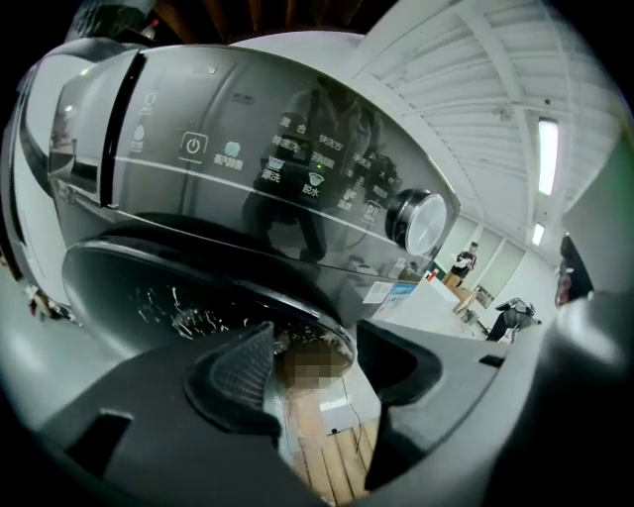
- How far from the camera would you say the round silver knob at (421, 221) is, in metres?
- 0.122 metres.
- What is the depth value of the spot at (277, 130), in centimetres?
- That's 8.0 centimetres.
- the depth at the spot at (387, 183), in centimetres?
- That's 11.7 centimetres.
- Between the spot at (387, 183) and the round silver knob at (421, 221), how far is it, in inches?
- 1.9 inches or so.
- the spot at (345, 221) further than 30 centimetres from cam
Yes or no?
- No
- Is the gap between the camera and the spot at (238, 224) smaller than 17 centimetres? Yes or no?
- Yes
